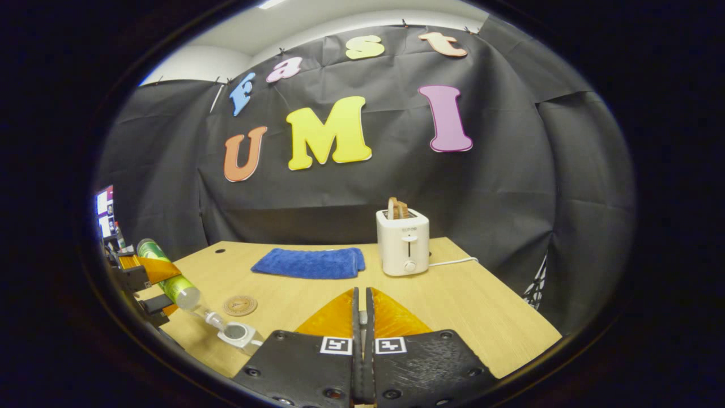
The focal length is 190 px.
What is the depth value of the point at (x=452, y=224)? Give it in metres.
Close to 0.590 metres.
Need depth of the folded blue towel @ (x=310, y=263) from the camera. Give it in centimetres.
Its depth is about 52.5 centimetres.
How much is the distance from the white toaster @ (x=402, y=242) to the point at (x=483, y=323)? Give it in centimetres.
26.0 centimetres or so.
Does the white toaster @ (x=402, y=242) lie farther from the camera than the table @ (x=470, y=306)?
yes
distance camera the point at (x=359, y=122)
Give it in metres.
0.568 metres or so.
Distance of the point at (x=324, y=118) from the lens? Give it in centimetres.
Somewhere near 60.2 centimetres.
